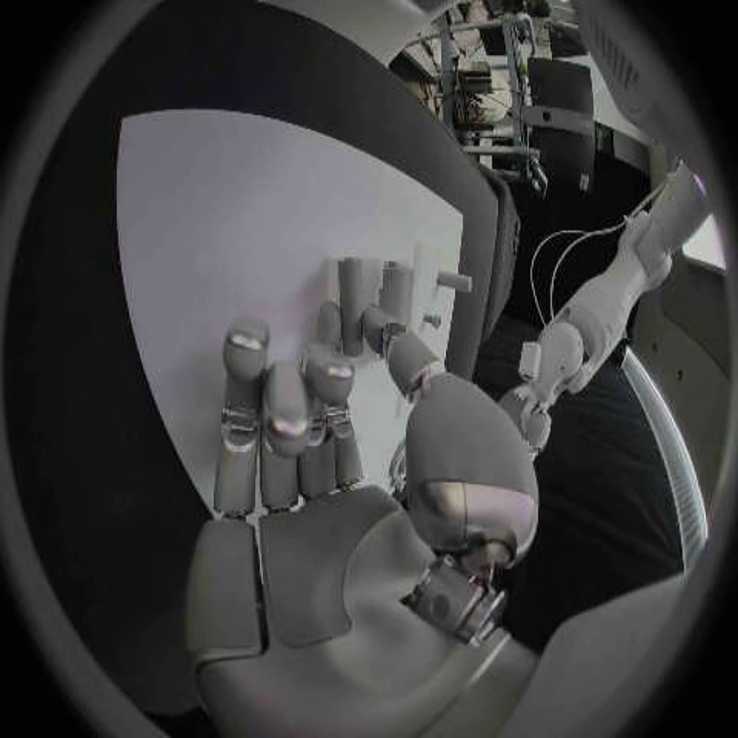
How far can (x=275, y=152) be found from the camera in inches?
3.08

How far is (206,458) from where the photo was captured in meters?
0.10

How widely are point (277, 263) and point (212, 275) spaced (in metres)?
0.04

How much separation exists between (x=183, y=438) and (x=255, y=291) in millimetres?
75

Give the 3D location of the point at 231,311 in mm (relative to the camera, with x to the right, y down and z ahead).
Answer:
(-65, -22, 89)

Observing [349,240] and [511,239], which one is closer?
[349,240]

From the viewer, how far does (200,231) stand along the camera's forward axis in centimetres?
6.7

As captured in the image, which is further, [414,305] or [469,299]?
[469,299]

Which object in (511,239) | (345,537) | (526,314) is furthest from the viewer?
(526,314)

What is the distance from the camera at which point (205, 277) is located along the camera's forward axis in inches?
2.95

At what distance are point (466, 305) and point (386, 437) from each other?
0.957 ft

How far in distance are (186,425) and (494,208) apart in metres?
0.69

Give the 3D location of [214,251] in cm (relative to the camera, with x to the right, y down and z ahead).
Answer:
(-6.8, -4.3, 7.5)

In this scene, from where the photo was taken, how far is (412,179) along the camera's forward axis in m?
0.16

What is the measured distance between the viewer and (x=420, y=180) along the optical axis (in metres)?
0.17

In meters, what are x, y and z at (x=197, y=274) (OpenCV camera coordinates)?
(-0.075, -0.034, 0.072)

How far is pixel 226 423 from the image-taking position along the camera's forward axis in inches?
2.88

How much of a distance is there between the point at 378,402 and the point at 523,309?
3.70 metres

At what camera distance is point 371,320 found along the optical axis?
12.3 cm

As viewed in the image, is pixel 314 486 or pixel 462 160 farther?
pixel 462 160

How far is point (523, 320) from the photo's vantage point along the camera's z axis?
2.78 metres

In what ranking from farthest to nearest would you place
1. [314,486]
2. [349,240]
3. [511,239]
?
[511,239] > [349,240] > [314,486]

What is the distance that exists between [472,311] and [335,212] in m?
0.44
